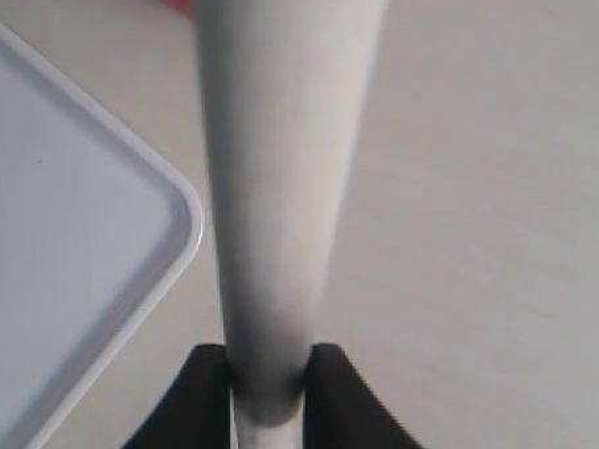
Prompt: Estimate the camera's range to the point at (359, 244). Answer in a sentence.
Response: The camera is separated from the point at (359, 244) by 31.5 cm.

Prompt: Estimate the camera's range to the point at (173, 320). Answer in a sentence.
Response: The camera is separated from the point at (173, 320) by 32.5 cm.

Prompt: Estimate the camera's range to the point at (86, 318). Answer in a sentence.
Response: The camera is separated from the point at (86, 318) by 32.8 cm.

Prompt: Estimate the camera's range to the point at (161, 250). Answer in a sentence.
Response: The camera is separated from the point at (161, 250) by 32.2 cm.

